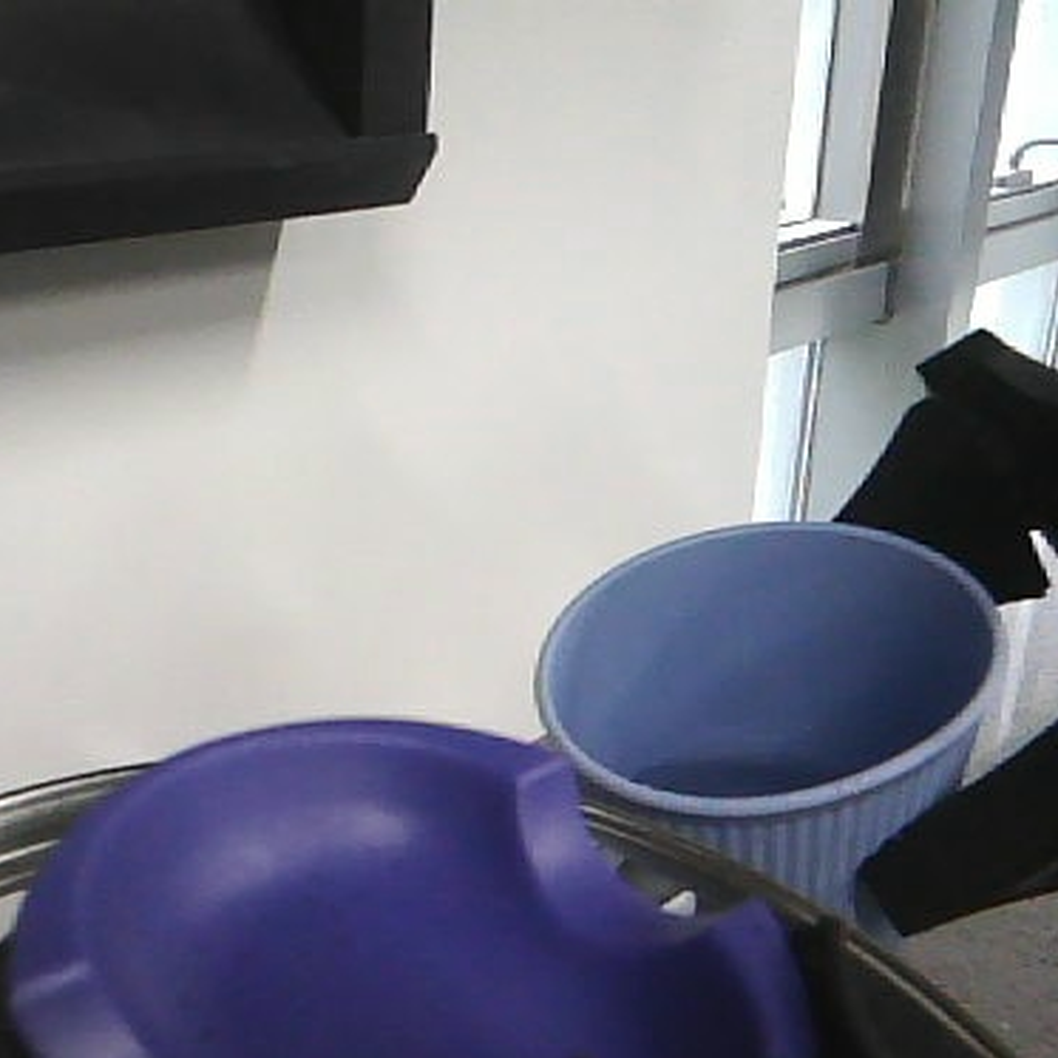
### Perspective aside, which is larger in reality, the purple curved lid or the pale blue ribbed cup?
the pale blue ribbed cup

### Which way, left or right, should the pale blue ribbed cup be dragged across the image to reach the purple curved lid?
left

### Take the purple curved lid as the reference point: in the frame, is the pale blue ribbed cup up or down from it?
up

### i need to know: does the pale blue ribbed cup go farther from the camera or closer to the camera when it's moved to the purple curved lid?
closer

